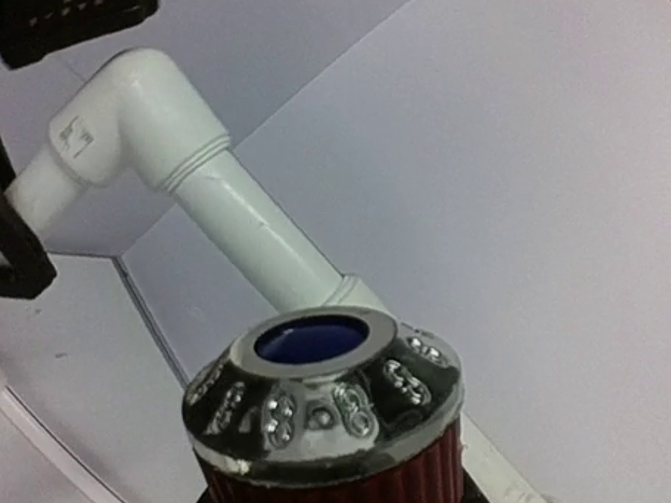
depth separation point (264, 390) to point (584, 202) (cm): 52.7
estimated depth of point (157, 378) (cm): 66.2
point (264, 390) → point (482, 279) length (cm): 59.7
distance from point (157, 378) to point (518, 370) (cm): 48.1
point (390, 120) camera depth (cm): 67.4
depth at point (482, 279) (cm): 62.8
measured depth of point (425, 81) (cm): 66.1
